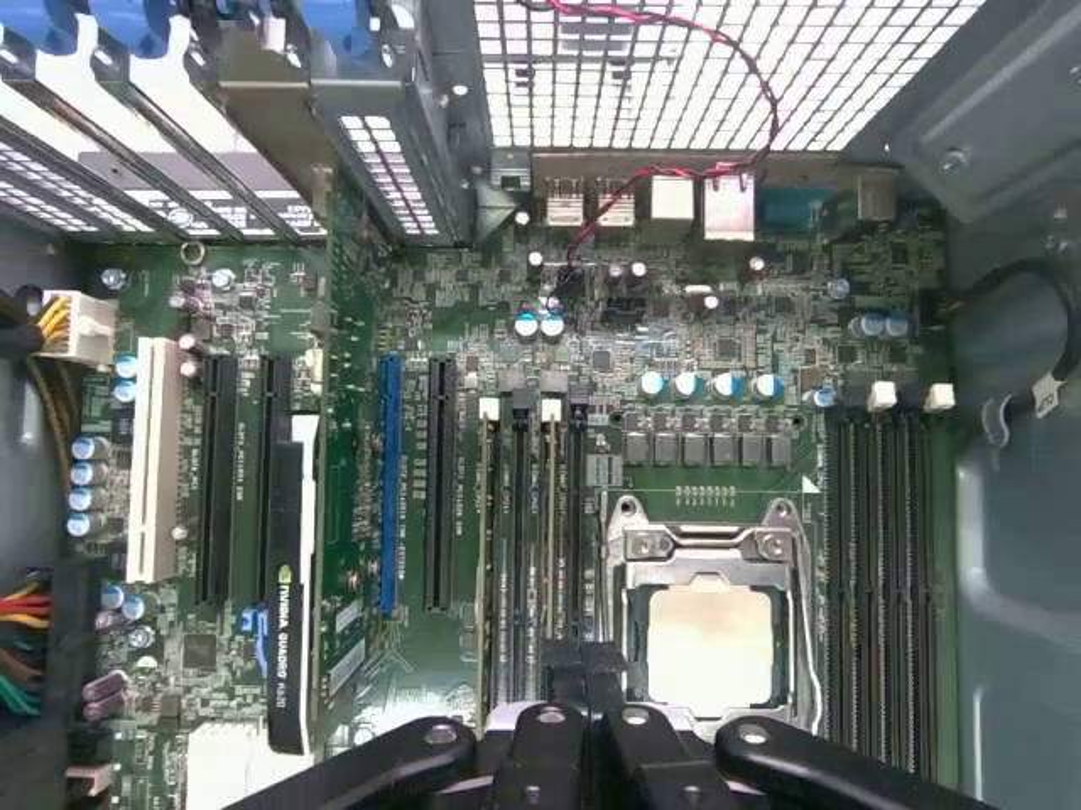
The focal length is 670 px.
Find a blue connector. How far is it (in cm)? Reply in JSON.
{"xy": [389, 363], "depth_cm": 23.7}
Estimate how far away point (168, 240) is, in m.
0.246
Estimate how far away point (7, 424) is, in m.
0.222
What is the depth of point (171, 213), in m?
0.221
